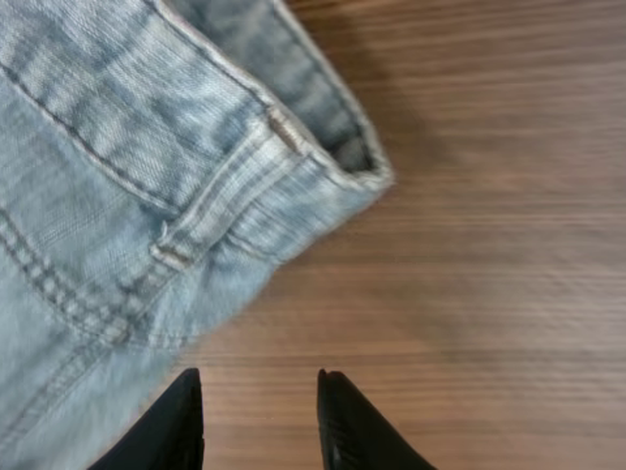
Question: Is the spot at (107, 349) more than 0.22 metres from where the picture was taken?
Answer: No.

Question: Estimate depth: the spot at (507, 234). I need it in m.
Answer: ~0.154 metres.

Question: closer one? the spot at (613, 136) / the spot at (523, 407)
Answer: The spot at (613, 136).

